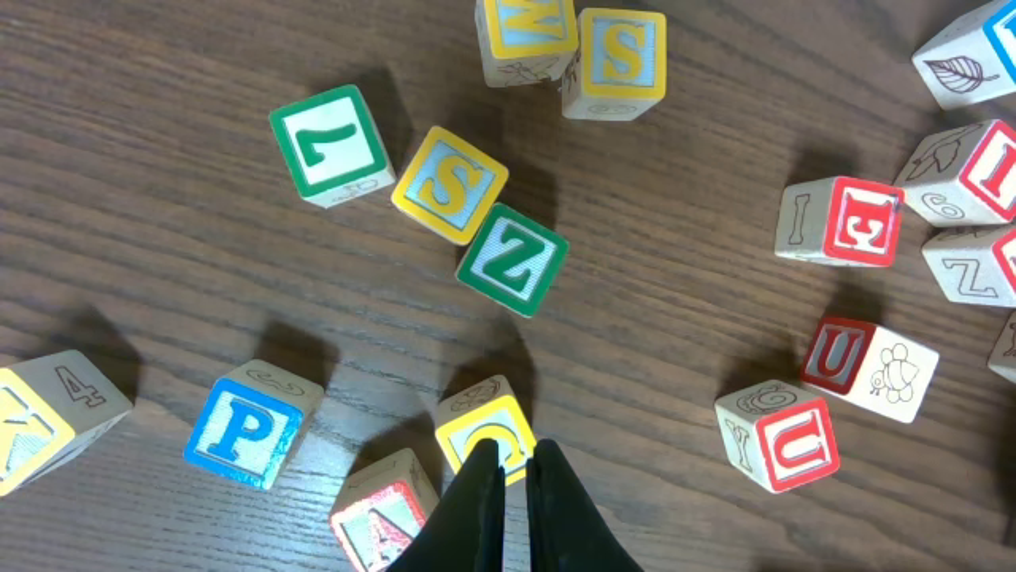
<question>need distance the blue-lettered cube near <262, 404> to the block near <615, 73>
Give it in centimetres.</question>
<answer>16.1 cm.</answer>
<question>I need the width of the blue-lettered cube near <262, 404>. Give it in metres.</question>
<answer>0.031 m.</answer>
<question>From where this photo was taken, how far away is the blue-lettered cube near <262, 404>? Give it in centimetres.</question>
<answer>16.7 cm.</answer>
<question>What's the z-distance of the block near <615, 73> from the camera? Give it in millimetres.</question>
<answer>176 mm.</answer>
